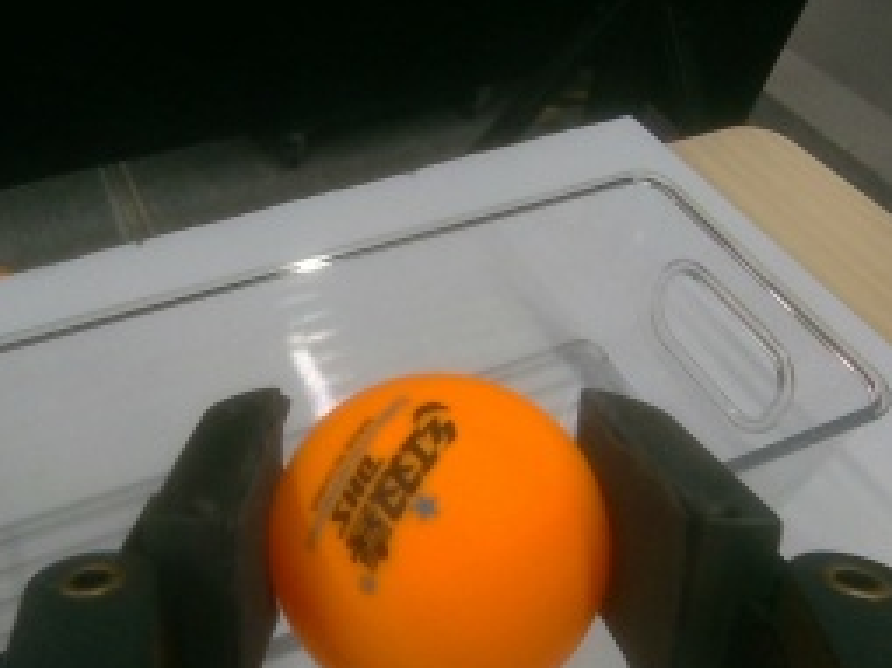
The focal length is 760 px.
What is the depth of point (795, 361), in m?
0.202
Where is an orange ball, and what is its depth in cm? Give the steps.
Location: (439, 512)
Opposite edges: (271, 543), (610, 543)
Size in the image = 610 - 271 = 339 px
Real size ≈ 3.6 cm
Depth = focal length × real size / size in the image = 760 × 3.6 / 339 = 8.1 cm
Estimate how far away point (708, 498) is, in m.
0.071
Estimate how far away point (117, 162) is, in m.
1.264
